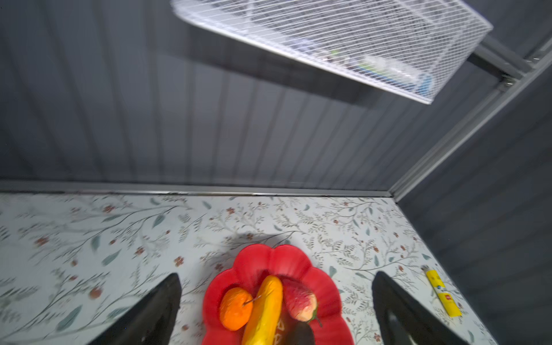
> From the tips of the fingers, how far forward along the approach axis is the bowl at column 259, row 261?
About 20.2 centimetres
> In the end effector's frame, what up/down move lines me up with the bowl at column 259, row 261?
Down: 23.1 centimetres
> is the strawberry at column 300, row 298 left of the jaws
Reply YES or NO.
NO
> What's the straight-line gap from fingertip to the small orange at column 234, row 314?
About 26.1 centimetres
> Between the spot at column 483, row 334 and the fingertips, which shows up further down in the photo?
The spot at column 483, row 334
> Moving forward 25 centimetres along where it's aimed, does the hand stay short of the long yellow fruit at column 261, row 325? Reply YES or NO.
NO
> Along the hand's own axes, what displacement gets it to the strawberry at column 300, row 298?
Right: 4.2 centimetres, down: 24.7 centimetres, forward: 14.3 centimetres
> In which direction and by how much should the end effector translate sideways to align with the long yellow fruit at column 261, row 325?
Left: 2.1 centimetres
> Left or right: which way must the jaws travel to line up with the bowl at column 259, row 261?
Left
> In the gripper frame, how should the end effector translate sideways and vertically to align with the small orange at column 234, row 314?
Left: 6.3 centimetres, down: 22.8 centimetres
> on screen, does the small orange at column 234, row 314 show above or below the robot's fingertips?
Below
